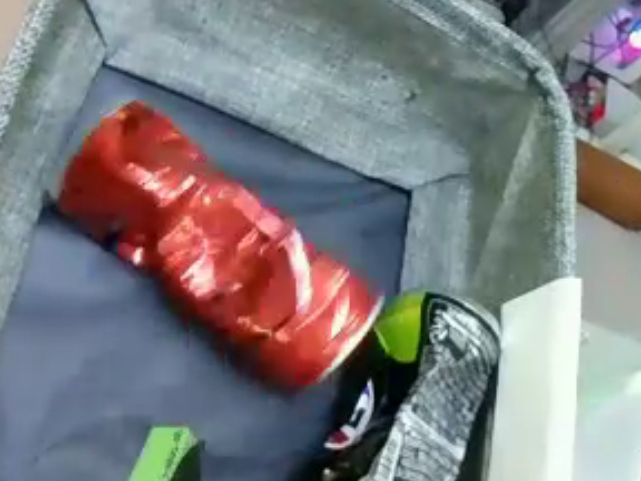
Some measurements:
Query: Camera-wise, the spot at 219,473 or the spot at 599,67, which is closer? Use a full sentence.
Result: Looking at the spot at 219,473 and the spot at 599,67, what sits nearer the lens is the spot at 219,473.
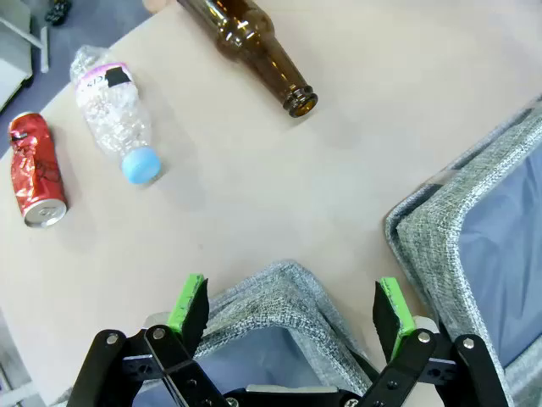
Query: Camera-wise, the spot at 492,281 or the spot at 378,57, which is closer? Use a full sentence.
Result: Looking at the spot at 492,281 and the spot at 378,57, what sits nearer the lens is the spot at 492,281.
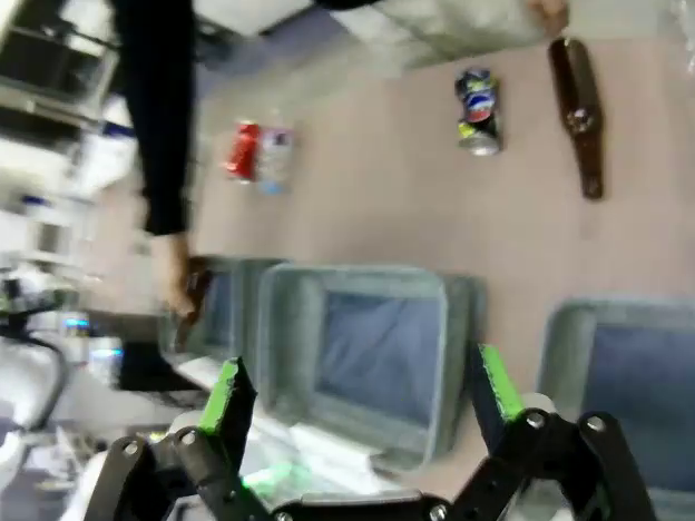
Query: Camera-wise, the spot at 93,117 or the spot at 204,253, which is closer? Use a full sentence.
Result: Looking at the spot at 93,117 and the spot at 204,253, what sits nearer the lens is the spot at 204,253.
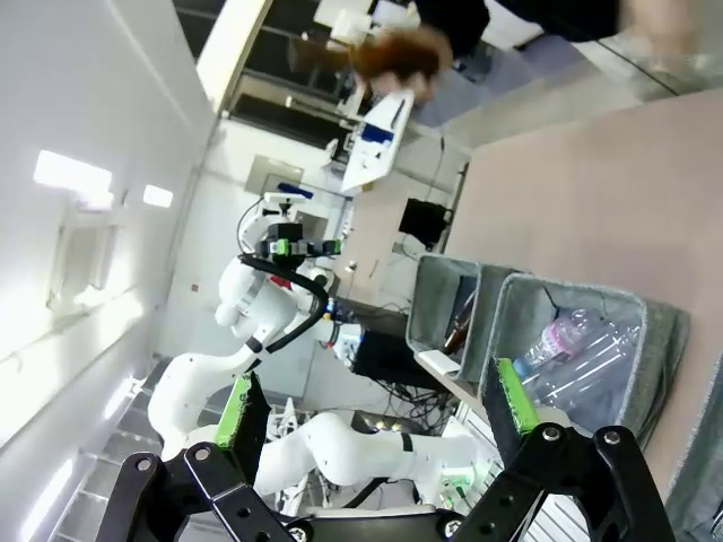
Query: Camera-wise, the spot at 487,155 or the spot at 111,23, which is closer? Use a full sentence.
Result: Looking at the spot at 487,155 and the spot at 111,23, what sits nearer the lens is the spot at 487,155.
